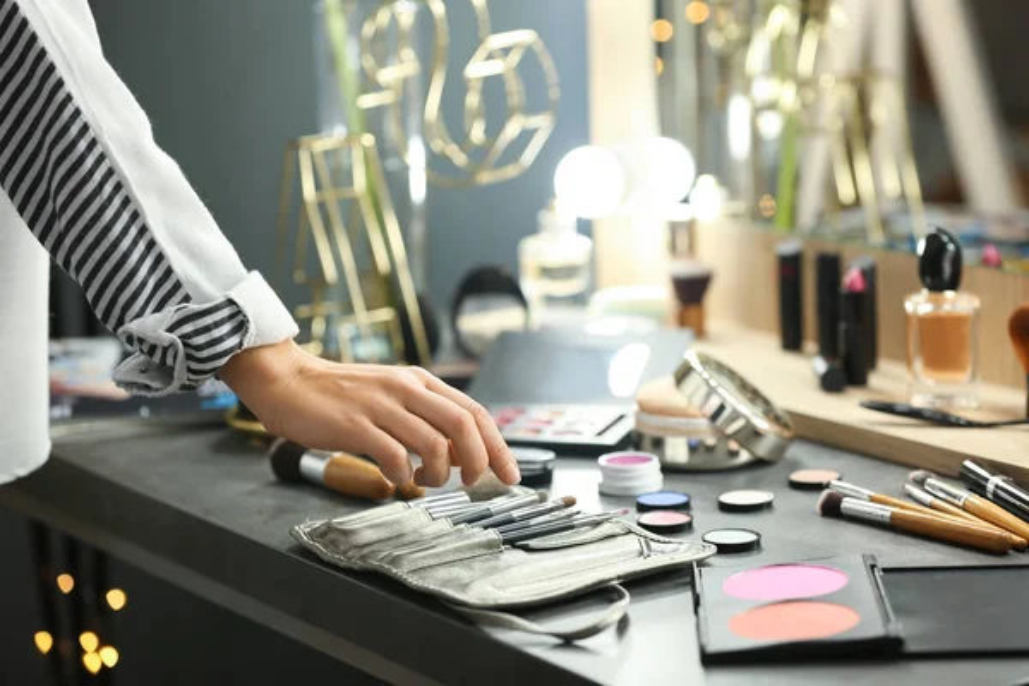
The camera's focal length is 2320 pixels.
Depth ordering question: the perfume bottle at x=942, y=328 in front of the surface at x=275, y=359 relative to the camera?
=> nope
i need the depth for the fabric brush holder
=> approximately 46.1 inches
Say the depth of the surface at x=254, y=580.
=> approximately 50.6 inches
